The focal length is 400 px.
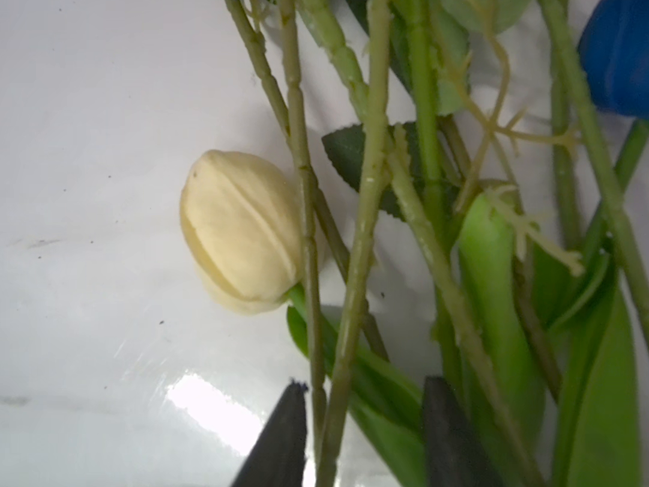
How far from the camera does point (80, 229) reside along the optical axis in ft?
0.506

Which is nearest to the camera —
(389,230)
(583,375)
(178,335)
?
(583,375)

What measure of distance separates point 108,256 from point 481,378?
12.8 cm

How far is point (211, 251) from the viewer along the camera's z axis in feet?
0.347

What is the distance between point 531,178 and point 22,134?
18.3cm

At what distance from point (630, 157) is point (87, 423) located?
0.184 m

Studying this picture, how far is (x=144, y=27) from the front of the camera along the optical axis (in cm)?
14.6

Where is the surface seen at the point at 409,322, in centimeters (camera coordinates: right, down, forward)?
(2.5, 2.1, 11.9)

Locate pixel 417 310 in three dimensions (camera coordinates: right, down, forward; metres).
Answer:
(0.027, 0.017, 0.118)

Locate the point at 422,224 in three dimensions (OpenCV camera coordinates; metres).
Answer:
(0.023, -0.004, 0.090)

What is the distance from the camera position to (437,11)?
0.090 m

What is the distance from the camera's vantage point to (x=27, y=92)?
0.529ft

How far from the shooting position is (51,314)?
15.8cm

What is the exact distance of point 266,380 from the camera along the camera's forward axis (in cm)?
13.5

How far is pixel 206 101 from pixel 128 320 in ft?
0.244

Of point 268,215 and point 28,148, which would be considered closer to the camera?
point 268,215

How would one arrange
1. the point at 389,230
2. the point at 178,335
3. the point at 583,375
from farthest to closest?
the point at 178,335 → the point at 389,230 → the point at 583,375

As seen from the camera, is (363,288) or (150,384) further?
(150,384)

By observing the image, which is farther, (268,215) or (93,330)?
(93,330)

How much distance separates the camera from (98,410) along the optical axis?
0.501 feet

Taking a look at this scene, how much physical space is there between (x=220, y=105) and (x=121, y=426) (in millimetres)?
105

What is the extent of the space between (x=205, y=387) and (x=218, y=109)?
85mm

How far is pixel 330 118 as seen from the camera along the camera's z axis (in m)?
0.124
